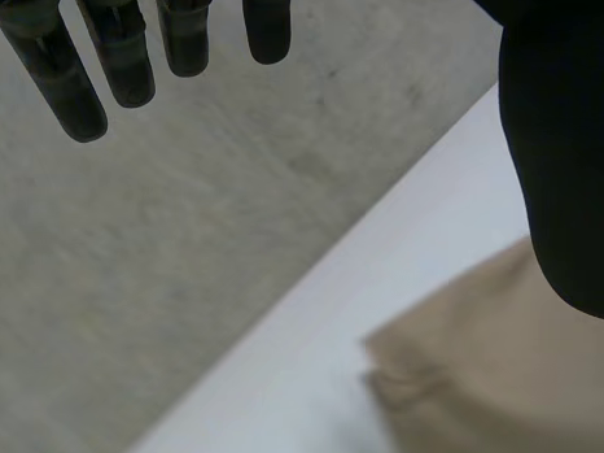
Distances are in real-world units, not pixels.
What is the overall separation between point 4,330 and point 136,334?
149 mm

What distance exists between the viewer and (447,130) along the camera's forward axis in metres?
0.73

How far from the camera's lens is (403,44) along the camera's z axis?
0.71 m

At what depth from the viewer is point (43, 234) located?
580 millimetres

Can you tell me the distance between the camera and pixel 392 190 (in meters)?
0.70

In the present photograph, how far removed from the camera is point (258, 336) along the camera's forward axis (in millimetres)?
615

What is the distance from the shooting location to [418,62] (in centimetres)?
71.4

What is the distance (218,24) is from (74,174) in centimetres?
25.2

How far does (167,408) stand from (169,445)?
9.3 cm

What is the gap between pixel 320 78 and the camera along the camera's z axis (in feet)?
2.21

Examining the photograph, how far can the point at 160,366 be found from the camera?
2.053 feet

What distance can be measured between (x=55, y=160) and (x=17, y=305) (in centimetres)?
17.5

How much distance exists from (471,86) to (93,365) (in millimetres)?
630

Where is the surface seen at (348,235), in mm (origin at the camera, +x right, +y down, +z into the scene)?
(61, 13, 682)

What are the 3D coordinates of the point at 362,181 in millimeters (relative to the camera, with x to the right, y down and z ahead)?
(81, -61, 697)

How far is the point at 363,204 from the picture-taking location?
0.70 meters

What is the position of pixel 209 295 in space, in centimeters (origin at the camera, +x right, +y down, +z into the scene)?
(-11.8, 8.8, 64.0)

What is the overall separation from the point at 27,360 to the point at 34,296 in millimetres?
77
